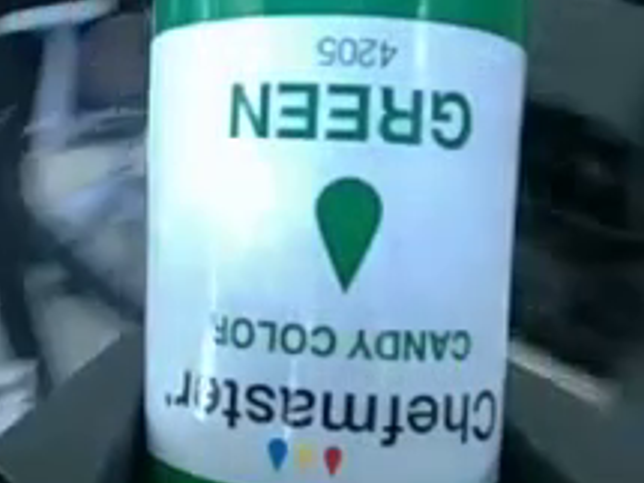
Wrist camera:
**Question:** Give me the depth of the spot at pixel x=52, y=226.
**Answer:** 65.3 cm

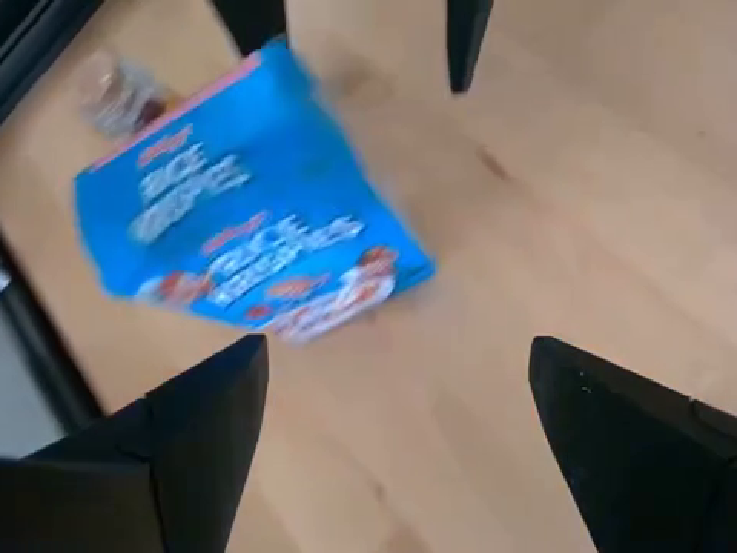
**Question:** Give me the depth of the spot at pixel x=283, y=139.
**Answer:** 12.5 cm

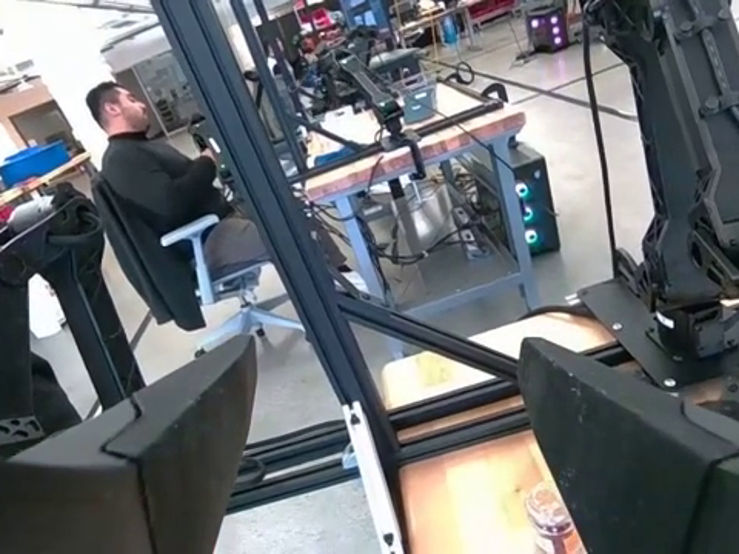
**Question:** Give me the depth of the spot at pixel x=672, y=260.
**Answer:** 49.3 cm

